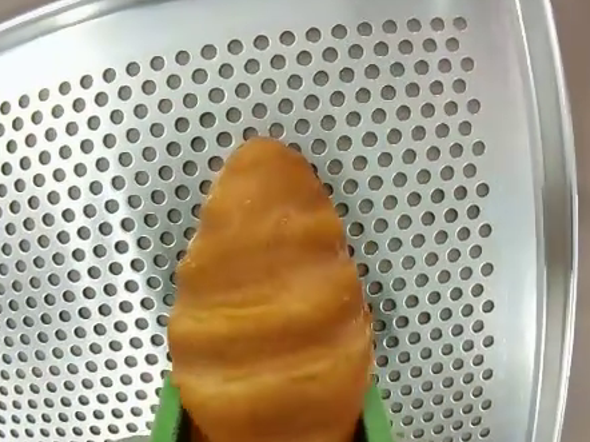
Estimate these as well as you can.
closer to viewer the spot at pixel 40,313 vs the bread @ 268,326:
The bread @ 268,326
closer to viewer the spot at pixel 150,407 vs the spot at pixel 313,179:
The spot at pixel 313,179
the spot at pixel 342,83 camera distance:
14.7 centimetres
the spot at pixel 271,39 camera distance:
14.3 centimetres
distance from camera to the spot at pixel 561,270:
15.5 centimetres
